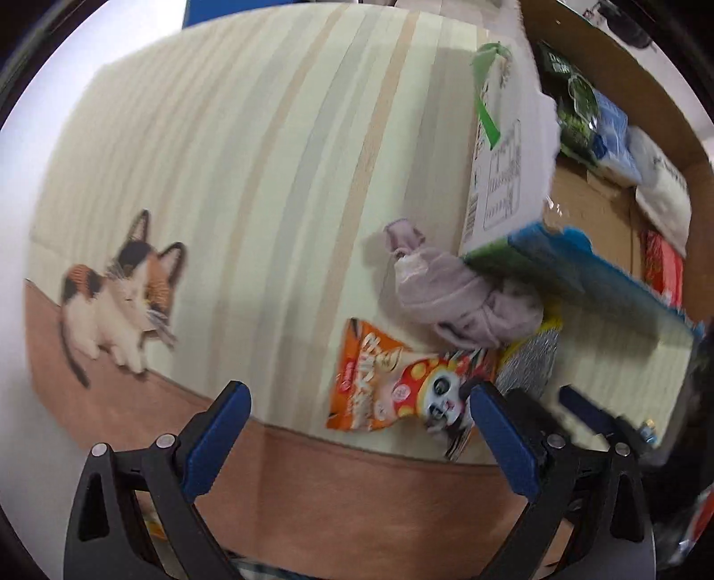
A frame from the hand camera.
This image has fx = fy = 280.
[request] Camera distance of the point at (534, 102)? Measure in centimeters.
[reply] Estimated at 7.9 cm.
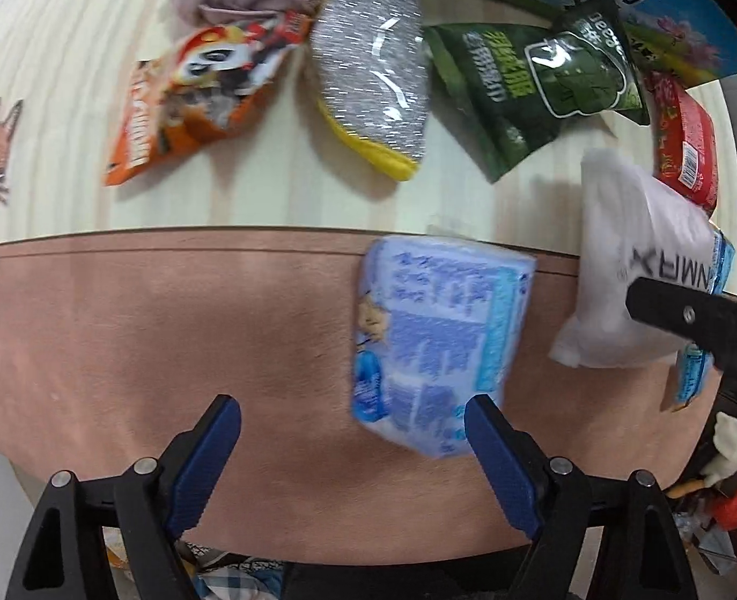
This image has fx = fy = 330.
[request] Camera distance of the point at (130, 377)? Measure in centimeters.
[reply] Estimated at 15.8 cm.
